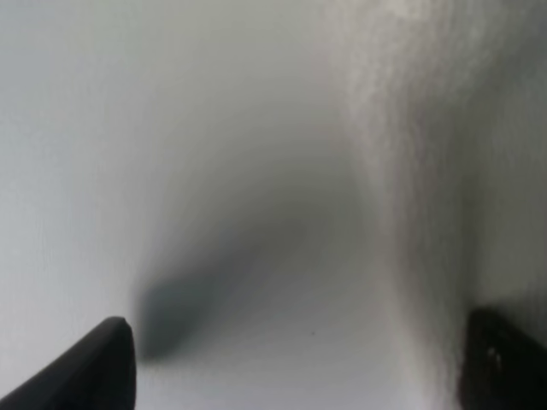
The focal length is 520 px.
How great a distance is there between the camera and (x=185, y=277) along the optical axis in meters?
0.12

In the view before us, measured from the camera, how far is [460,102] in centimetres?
9.6

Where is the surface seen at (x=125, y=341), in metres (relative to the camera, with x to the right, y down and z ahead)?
(-0.027, 0.026, 0.097)

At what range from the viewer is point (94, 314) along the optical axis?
123mm

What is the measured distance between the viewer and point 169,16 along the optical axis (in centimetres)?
10.7

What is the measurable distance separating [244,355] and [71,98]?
70mm

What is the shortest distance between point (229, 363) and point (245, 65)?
0.228ft

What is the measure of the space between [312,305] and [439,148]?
0.05 m

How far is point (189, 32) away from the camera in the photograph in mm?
108

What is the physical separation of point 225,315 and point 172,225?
2.5cm

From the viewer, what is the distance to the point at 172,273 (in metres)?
0.12

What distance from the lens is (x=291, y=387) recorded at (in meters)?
0.13

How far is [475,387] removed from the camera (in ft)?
0.32

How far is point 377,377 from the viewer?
12.1 cm

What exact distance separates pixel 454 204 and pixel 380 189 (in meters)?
0.01

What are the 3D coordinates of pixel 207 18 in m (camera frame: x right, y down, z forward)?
(-0.013, -0.038, 0.107)

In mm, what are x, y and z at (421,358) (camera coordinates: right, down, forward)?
(31, 33, 110)

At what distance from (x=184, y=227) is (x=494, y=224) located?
0.07 meters
